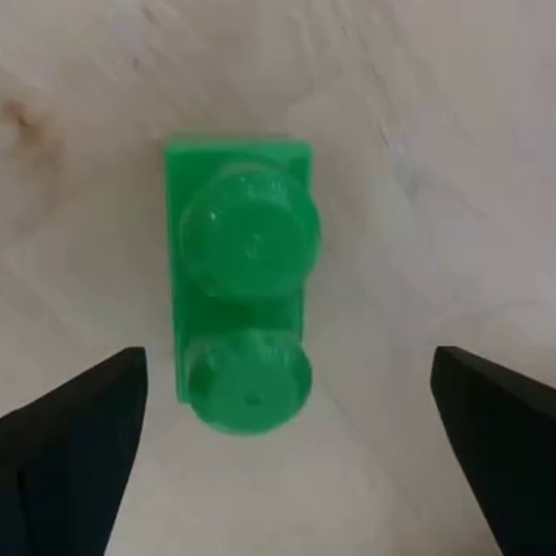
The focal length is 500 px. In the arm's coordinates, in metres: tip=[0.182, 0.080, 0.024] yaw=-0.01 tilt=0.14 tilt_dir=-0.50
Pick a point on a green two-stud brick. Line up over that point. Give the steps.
Green two-stud brick: pixel (240, 278)
Spot straight below the gripper: (290, 364)
Offset right in the picture ≈ -0.011 m
Offset up in the picture ≈ 0.024 m
Picture right, in the arm's axes = (cos(yaw), sin(yaw)) = (cos(-0.01), sin(-0.01)) = (1.000, -0.010)
Picture up, in the arm's axes = (-sin(yaw), cos(yaw)) = (0.010, 1.000)
Move = offset right · picture right + offset up · picture up = -0.011 · (1.000, -0.010) + 0.024 · (0.010, 1.000) = (-0.011, 0.024) m
New position = tip + move = (0.182, 0.080) + (-0.011, 0.024) = (0.171, 0.104) m
Length of the move = √((-0.011)² + 0.024²) = 0.026 m
Lined up to begin with (within 0.02 m)? 0.026 ≥ 0.02, so no
